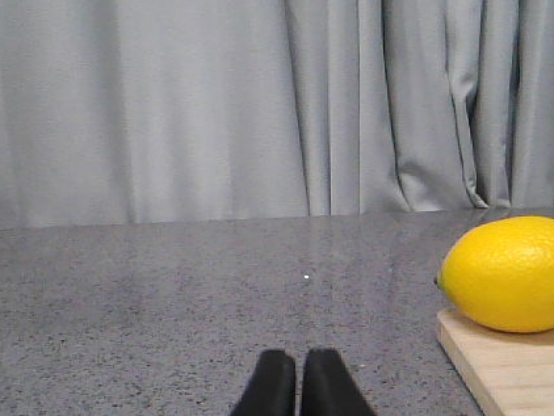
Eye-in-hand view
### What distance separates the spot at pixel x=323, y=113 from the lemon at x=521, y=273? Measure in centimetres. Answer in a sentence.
The estimated distance from the lemon at x=521, y=273 to the spot at pixel x=323, y=113 is 40.5 cm.

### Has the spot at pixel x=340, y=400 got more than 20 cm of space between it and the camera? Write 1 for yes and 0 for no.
0

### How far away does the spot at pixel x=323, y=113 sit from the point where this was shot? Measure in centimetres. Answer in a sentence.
In camera coordinates, the spot at pixel x=323, y=113 has a depth of 71.7 cm.

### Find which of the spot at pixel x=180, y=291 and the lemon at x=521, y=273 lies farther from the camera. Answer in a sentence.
Between the spot at pixel x=180, y=291 and the lemon at x=521, y=273, the more distant from the lens is the spot at pixel x=180, y=291.

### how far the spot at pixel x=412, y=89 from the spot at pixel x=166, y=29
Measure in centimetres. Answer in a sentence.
Measured point to point, the spot at pixel x=412, y=89 and the spot at pixel x=166, y=29 are 27.6 cm apart.

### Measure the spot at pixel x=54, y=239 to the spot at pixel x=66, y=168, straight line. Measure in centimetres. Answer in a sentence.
The spot at pixel x=54, y=239 and the spot at pixel x=66, y=168 sit about 8.3 cm from each other.

